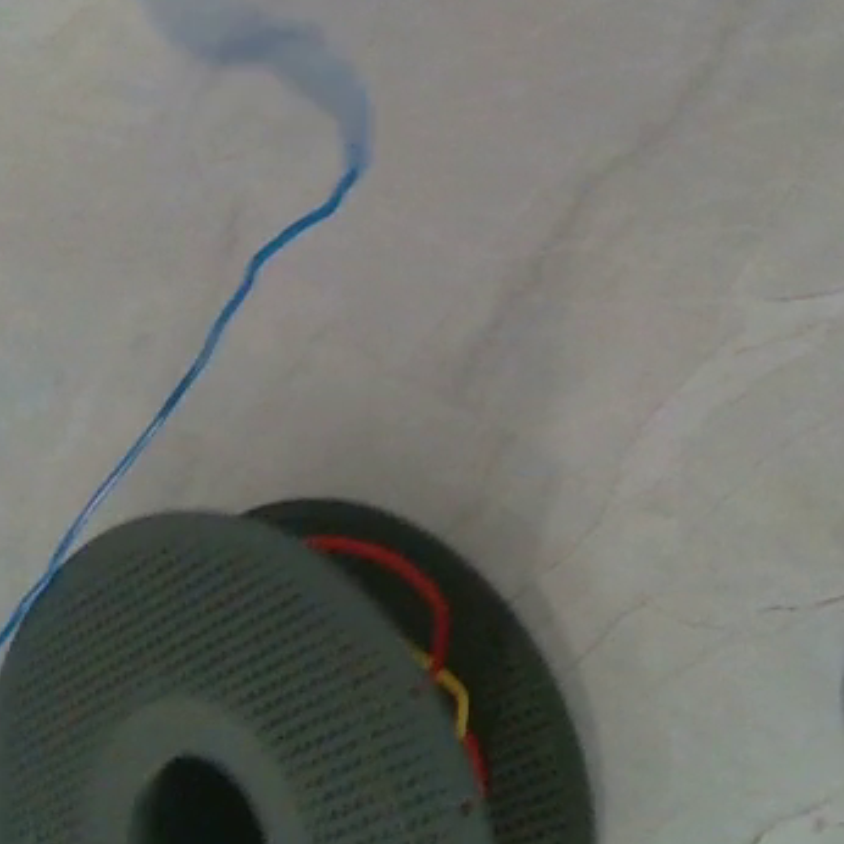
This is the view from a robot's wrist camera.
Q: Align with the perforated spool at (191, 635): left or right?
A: Left.
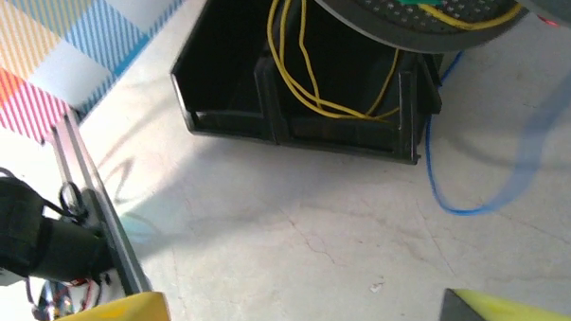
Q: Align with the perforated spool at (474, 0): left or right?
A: Right.
